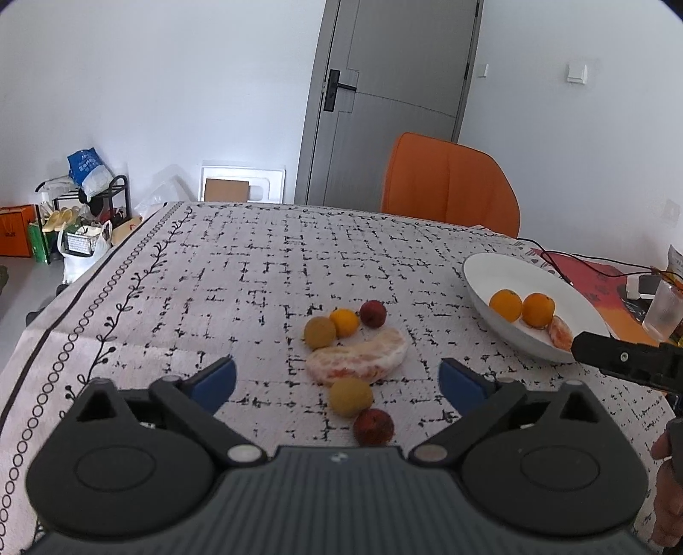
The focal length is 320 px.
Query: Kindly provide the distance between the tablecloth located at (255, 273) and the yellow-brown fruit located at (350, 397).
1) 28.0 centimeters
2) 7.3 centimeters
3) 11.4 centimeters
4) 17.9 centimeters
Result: 4
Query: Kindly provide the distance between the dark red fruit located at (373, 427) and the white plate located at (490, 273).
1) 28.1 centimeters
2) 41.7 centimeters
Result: 1
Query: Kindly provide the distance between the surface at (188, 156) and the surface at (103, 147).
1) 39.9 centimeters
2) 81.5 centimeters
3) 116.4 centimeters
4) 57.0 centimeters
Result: 4
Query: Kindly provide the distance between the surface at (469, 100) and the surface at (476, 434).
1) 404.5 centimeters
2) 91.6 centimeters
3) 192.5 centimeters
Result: 3
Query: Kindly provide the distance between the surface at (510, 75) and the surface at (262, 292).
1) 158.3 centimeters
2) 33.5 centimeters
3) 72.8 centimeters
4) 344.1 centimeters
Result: 1
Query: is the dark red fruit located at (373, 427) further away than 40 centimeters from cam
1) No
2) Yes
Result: 1
